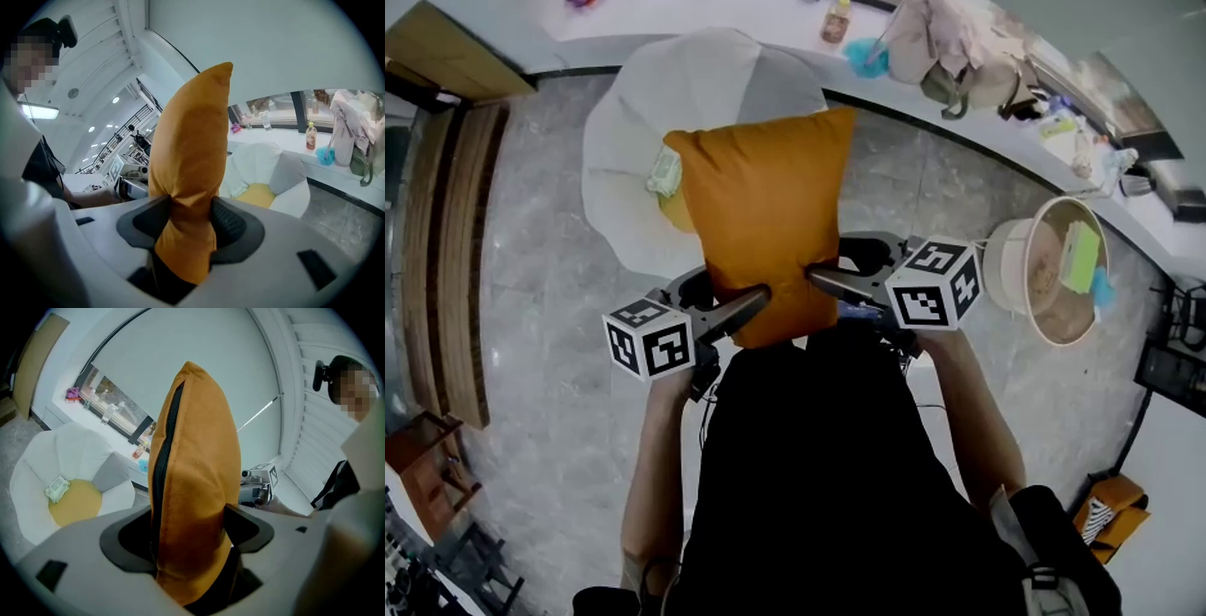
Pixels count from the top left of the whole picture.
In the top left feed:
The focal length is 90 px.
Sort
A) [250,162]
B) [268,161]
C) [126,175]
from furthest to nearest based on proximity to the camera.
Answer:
[250,162] > [268,161] > [126,175]

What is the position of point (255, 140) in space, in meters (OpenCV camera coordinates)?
(0.719, -0.118, 0.900)

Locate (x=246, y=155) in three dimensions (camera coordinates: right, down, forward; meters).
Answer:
(0.524, 0.032, 0.794)

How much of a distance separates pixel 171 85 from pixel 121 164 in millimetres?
1721

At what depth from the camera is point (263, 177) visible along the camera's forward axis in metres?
0.688

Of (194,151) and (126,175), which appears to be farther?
(126,175)

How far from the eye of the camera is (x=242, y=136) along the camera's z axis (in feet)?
3.682

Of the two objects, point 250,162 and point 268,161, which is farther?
point 250,162

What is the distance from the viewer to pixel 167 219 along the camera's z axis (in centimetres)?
9.8

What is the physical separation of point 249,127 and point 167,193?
51.76 inches

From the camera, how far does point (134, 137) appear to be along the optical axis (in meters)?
2.504

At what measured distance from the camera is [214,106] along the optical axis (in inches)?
3.69

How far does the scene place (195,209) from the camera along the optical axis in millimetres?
92

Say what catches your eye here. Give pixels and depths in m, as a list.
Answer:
- cushion (189,162): 0.094 m

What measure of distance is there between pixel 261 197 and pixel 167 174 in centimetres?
85.9

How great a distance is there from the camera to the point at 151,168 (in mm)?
111

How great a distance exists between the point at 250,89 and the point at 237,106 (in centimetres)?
59.1

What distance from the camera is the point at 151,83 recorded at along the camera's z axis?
2.038 meters
